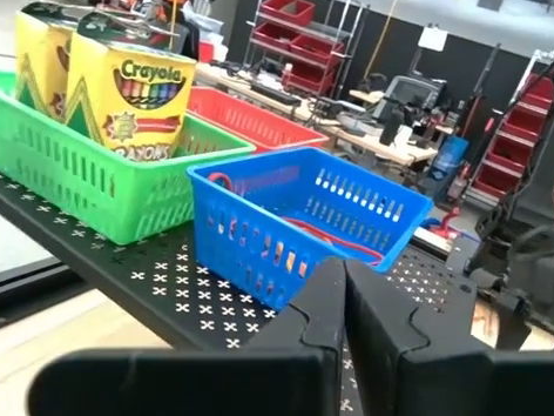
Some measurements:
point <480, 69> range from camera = 365.9 centimeters
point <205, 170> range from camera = 20.9 centimeters
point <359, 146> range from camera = 185.0 centimeters
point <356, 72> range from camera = 454.3 centimeters
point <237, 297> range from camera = 20.8 centimeters
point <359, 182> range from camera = 30.3 centimeters
